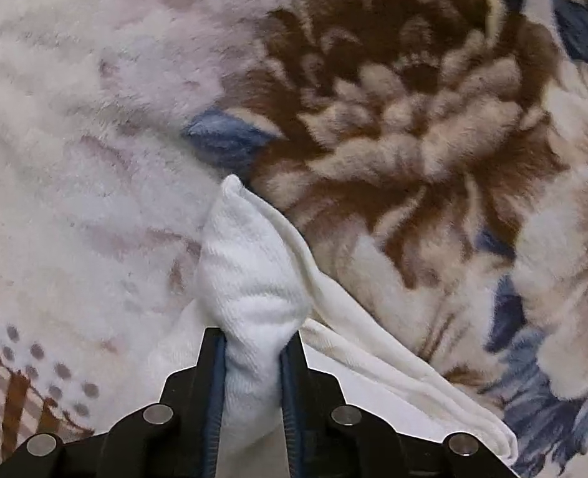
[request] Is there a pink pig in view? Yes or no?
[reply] No
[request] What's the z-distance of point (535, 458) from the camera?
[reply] Close to 19.6 cm.
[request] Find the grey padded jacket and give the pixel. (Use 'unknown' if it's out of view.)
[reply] unknown
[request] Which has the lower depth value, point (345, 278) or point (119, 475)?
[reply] Point (119, 475), I think.
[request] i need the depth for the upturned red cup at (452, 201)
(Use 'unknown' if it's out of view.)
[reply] unknown
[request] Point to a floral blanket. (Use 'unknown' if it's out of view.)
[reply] (380, 67)
